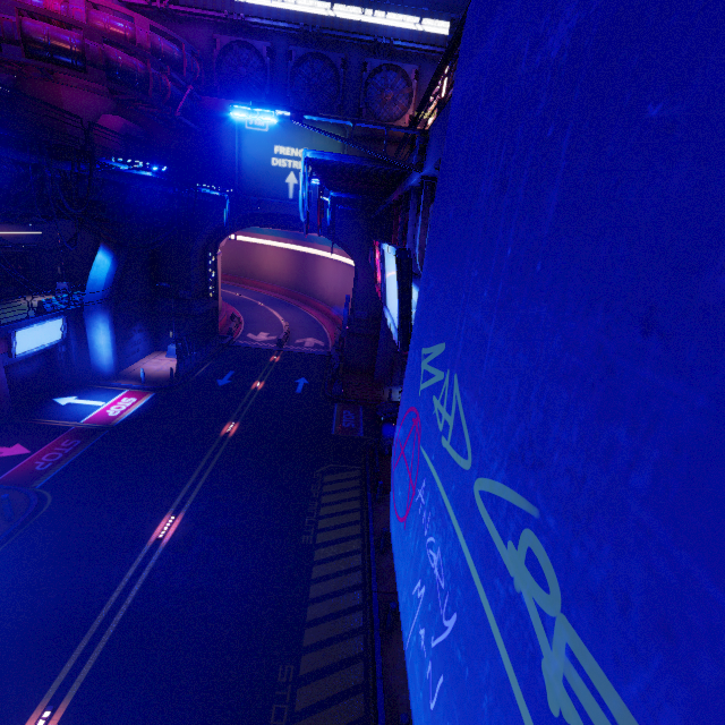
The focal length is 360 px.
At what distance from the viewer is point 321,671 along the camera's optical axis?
9.99m

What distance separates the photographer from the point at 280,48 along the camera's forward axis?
2648 centimetres

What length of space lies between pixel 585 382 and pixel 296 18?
32.7 m

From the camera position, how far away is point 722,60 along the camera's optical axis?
38.3 inches

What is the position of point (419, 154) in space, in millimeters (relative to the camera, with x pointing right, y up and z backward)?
(955, 3470, -6051)

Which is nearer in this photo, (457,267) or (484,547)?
(484,547)

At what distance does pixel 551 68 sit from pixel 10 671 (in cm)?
1543

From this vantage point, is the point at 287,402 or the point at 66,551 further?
the point at 287,402

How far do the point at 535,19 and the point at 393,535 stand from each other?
5108 millimetres

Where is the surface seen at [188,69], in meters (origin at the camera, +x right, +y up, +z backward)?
(-11.18, 18.82, -23.30)

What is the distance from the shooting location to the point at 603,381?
1286 mm

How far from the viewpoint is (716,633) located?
840 millimetres

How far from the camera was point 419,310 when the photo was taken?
4.66 metres

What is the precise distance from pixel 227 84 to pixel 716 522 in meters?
35.1

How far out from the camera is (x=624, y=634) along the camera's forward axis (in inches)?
42.8

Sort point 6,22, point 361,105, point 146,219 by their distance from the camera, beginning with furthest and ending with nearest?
point 361,105, point 146,219, point 6,22

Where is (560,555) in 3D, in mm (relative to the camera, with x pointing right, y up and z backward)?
(773, -755, -1417)

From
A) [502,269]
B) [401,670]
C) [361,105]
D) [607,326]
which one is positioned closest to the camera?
[607,326]

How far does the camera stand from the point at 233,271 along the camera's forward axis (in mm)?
67188

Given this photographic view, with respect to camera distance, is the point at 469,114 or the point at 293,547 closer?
the point at 469,114

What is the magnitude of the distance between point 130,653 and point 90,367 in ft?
70.4

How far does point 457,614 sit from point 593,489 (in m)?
1.64

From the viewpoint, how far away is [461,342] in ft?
9.43
